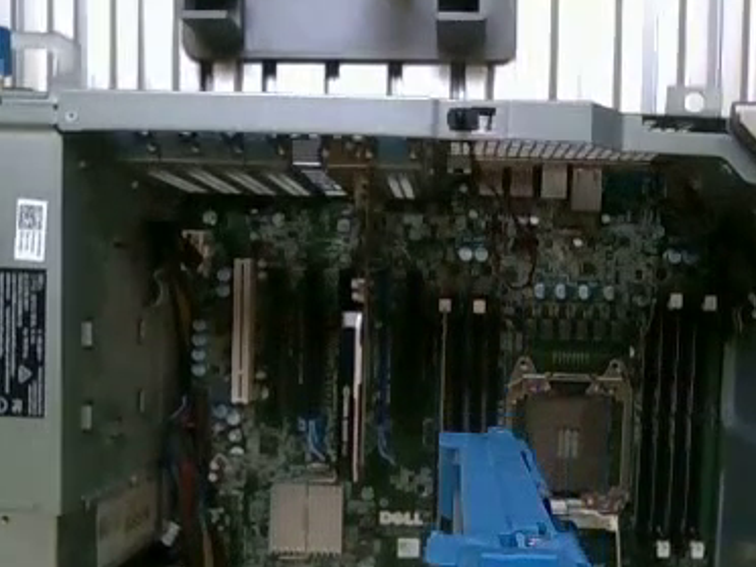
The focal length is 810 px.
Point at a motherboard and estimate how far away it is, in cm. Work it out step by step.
Pixel: (553, 301)
Endpoints: (202, 413), (716, 408)
Size in pixels = √((716 - 202)² + (413 - 408)²) = 514 px
Real size ≈ 31.4 cm
Distance from the camera = focal length × real size / size in pixels = 810 × 31.4 / 514 = 49.5 cm
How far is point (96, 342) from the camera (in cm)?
38.1
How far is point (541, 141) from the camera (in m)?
0.34
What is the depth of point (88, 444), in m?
0.38
